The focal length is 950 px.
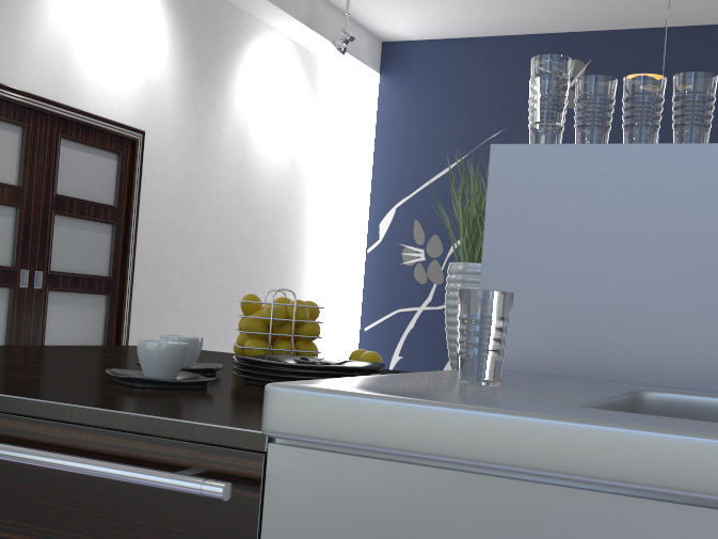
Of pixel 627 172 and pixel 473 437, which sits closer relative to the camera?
pixel 473 437

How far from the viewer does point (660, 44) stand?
7807 millimetres

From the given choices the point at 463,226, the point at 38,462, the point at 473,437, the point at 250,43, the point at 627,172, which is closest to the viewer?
the point at 473,437

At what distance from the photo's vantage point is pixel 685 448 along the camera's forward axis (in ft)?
2.64

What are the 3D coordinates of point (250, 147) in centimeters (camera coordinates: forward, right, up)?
(743, -85, 95)

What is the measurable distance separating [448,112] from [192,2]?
2.75 meters

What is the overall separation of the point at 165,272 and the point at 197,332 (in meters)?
0.60

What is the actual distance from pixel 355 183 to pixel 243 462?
825cm

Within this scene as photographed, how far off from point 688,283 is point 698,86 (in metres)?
0.32

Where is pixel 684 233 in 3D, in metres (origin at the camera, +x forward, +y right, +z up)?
(1.52, 0.52, 0.06)

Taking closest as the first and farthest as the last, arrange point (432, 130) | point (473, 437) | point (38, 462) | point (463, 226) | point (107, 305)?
point (473, 437) → point (38, 462) → point (463, 226) → point (107, 305) → point (432, 130)

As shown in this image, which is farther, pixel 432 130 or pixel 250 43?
pixel 432 130

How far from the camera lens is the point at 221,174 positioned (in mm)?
7080

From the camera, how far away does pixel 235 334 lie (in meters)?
7.36

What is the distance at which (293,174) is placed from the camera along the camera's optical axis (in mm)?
8082

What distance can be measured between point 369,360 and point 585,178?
2.26ft

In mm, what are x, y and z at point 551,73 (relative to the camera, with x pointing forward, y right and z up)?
(1643, 331, 337)

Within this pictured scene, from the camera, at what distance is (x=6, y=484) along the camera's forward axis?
3.77 feet

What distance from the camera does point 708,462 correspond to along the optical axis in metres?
0.80

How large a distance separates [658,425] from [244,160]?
670 cm

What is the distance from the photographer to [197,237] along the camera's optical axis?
6.84 metres

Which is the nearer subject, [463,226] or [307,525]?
[307,525]

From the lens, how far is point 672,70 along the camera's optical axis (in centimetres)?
775
